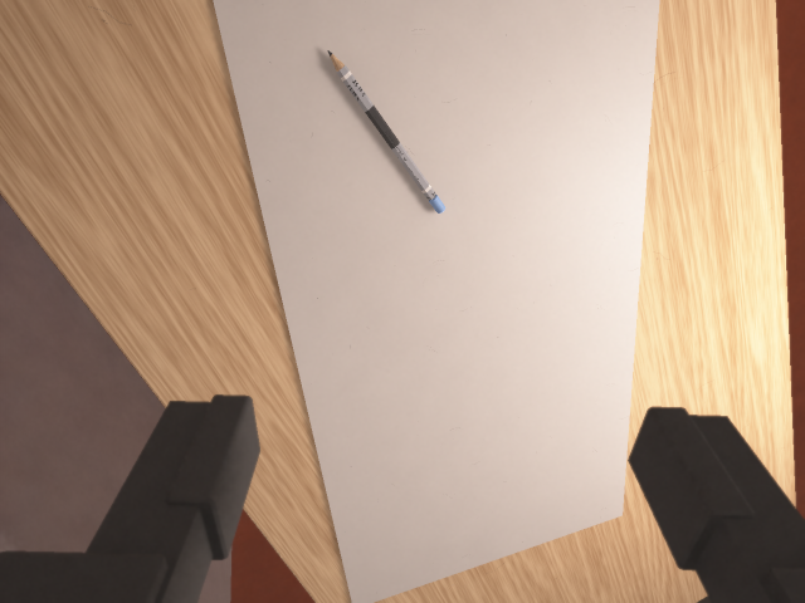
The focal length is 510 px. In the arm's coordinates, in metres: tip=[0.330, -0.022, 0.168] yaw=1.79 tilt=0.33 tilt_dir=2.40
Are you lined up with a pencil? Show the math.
Pencil: pixel (386, 133)
Going straight down, the gripper lands at: (308, 202)
Error right in the picture: about 0.051 m
Error up in the picture: about 0.045 m
Picture right, in the arm's axes = (cos(yaw), sin(yaw)) = (cos(1.79), sin(1.79)) = (-0.217, 0.976)
Picture up, in the arm's axes = (-sin(yaw), cos(yaw)) = (-0.976, -0.217)
Move = error right * picture right + error up * picture up = 0.051 * (-0.217, 0.976) + 0.045 * (-0.976, -0.217) = (-0.055, 0.040) m
Goal = tip + move = (0.330, -0.022) + (-0.055, 0.040) = (0.275, 0.018) m
Length of the move = sqrt((-0.055)^2 + 0.040^2) = 0.068 m
Lined up (within 0.02 m)? 0.068 >= 0.02, so no
